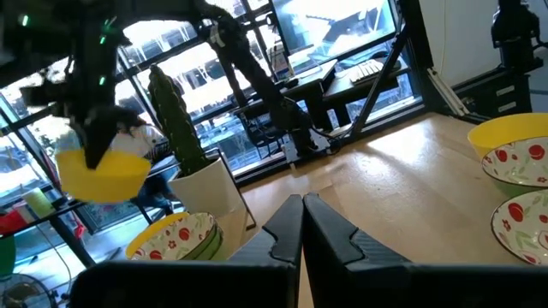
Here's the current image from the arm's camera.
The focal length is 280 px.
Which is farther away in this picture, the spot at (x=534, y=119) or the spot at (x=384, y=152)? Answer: The spot at (x=384, y=152).
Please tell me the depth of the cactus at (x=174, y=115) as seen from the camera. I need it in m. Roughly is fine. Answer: 0.6 m.
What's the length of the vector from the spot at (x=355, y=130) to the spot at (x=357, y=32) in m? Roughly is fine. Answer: 2.8 m.
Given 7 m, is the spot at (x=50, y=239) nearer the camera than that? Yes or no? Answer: Yes.
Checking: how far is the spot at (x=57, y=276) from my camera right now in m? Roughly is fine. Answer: 2.6 m.
